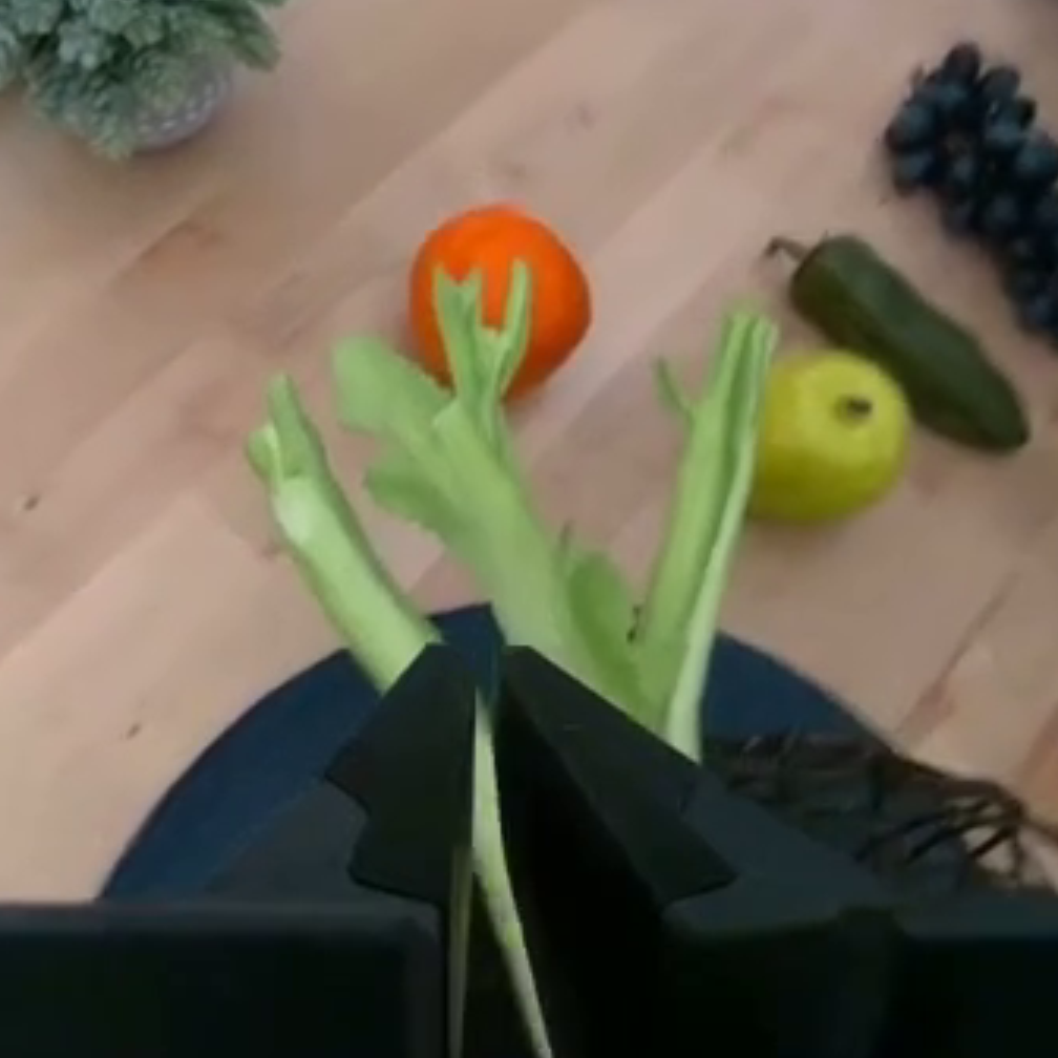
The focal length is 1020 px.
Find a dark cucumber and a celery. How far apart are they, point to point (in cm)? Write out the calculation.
Dark cucumber: pixel (854, 297), depth ~ 45.0 cm
Celery: pixel (442, 477), depth ~ 22.4 cm
Offset in the image plane ~ 21.5 cm
Depth offset = 45.0 - 22.4 = 22.6 cm
Distance = sqrt(offset in the image plane**2 + depth offset**2) = sqrt(21.5**2 + 22.6**2) = 31.2 cm
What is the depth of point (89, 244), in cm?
44.9
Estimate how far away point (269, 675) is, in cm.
40.2
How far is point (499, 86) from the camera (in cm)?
49.7
